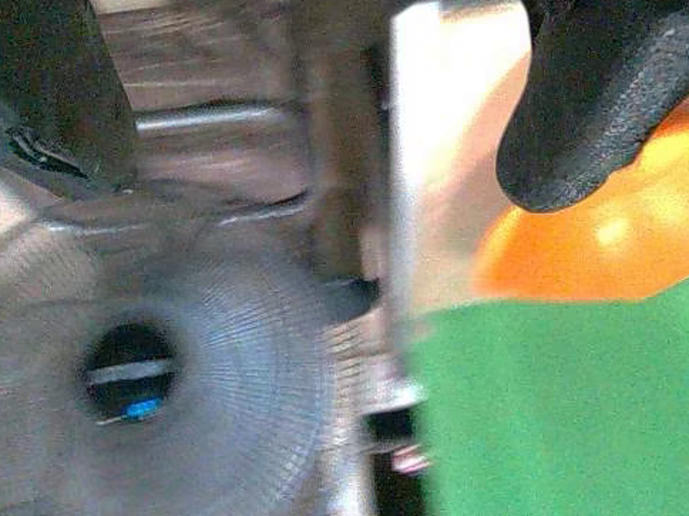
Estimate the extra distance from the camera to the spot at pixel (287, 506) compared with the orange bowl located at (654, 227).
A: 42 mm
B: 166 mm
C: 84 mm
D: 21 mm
B

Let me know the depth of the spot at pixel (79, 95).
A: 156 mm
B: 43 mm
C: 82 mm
C

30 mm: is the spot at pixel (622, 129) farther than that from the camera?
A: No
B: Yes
B

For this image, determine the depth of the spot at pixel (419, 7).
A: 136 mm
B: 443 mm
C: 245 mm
C

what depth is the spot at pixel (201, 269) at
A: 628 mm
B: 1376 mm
A

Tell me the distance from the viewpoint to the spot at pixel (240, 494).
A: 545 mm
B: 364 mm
A

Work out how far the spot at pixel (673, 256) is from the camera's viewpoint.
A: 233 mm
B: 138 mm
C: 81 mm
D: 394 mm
D

